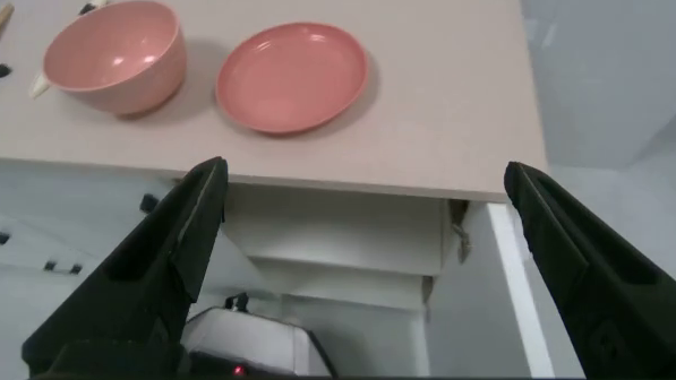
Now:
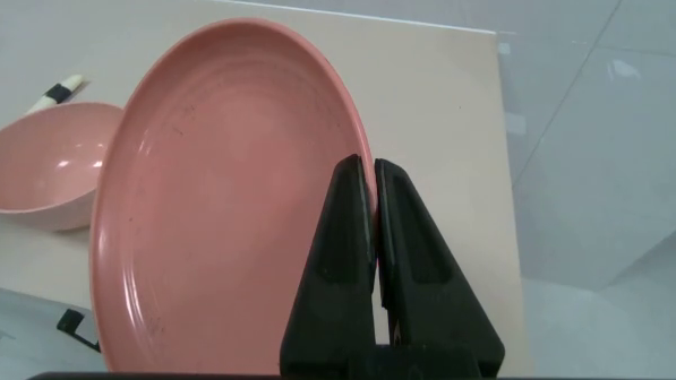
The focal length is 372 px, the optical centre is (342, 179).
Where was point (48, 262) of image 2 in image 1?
[125, 142]
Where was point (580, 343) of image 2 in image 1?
[603, 216]
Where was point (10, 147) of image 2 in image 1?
[73, 44]
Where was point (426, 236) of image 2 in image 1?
on the gripper
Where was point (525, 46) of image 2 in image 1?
out of view
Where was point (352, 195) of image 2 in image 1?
on the gripper
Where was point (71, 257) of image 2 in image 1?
[144, 136]
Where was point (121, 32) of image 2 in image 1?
out of view
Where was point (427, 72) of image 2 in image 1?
out of view
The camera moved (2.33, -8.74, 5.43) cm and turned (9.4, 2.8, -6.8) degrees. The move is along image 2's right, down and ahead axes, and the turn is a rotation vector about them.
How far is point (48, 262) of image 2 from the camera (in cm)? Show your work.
In image 1: (125, 142)
Lens distortion: small
With the camera's turn undone = (125, 142) rotated by (-9.4, -2.8, 6.8) degrees = (104, 176)
Parallax in y = 176 - 262 = -86 px
Pixels from centre = 176 - 179 = -3 px
Depth = (focal length · move down - pixels from centre · move ahead) / parallax = (372 · (-8.74) - (-3) · 5.43) / (-86) = (-3251.28 - (-16.29)) / (-86) = -3234.99 / (-86) = 37.6 cm
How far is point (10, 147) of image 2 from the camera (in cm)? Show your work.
In image 1: (73, 44)
Lens distortion: small
With the camera's turn undone = (73, 44) rotated by (-9.4, -2.8, 6.8) degrees = (74, 75)
Parallax in y = 75 - 147 = -72 px
Pixels from centre = 75 - 179 = -104 px
Depth = (focal length · move down - pixels from centre · move ahead) / parallax = (372 · (-8.74) - (-104) · 5.43) / (-72) = (-3251.28 - (-564.72)) / (-72) = -2686.56 / (-72) = 37.3 cm
